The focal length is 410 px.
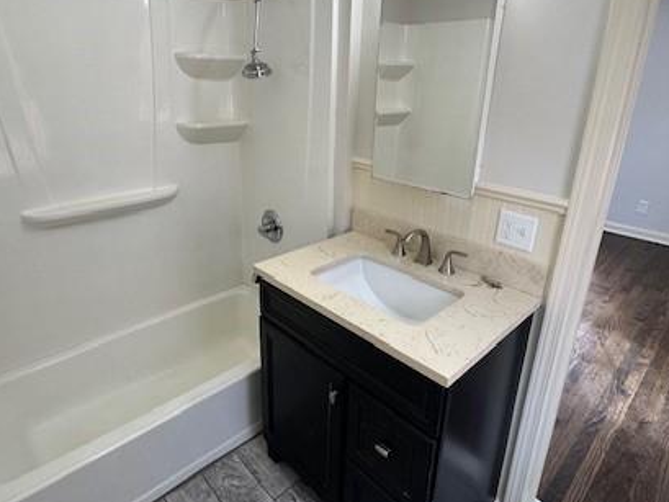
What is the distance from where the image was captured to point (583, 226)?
121 cm

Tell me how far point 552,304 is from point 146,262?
1741 mm

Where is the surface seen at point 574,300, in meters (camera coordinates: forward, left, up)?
(1.29, -0.70, -0.14)

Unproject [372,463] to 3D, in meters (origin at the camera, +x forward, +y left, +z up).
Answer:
(1.32, -0.10, -0.63)

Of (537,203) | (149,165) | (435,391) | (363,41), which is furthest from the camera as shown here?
(149,165)

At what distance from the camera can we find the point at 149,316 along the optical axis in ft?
6.95

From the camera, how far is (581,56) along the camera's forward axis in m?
1.11

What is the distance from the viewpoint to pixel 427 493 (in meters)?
1.18

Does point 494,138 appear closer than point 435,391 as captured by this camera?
No

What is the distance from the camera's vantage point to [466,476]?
52.7 inches

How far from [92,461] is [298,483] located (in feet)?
2.50

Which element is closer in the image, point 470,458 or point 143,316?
point 470,458

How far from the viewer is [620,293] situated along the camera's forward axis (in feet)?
10.4

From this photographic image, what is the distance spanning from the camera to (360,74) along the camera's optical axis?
5.23 ft

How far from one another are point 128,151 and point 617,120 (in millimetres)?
1794

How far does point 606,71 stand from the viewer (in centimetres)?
106

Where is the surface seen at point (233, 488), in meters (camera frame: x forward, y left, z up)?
(1.67, 0.40, -0.90)

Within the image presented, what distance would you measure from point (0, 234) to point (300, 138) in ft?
4.15

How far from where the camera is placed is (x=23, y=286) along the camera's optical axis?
166 centimetres

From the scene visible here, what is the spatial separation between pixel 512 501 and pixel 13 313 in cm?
206

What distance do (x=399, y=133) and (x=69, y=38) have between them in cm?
132

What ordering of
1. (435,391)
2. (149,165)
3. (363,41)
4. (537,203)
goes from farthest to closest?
(149,165)
(363,41)
(537,203)
(435,391)

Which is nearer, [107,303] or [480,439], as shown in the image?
[480,439]
